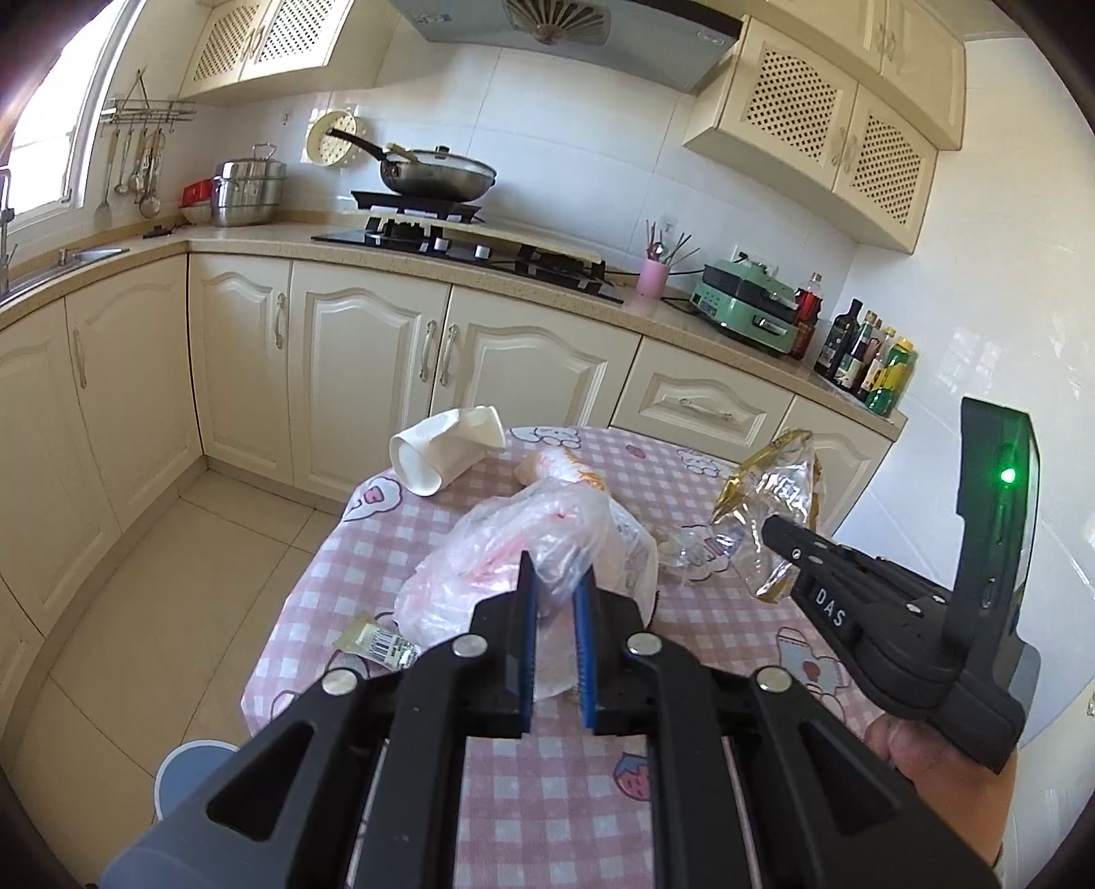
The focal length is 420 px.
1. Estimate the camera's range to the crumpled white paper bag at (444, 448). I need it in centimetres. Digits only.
30.7
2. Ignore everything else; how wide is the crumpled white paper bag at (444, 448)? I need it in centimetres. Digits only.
5.2
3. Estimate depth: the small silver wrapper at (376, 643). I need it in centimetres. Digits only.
20.8
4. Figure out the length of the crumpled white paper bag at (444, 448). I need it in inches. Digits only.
3.7
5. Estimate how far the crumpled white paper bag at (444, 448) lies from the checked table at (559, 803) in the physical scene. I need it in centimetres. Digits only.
24.7
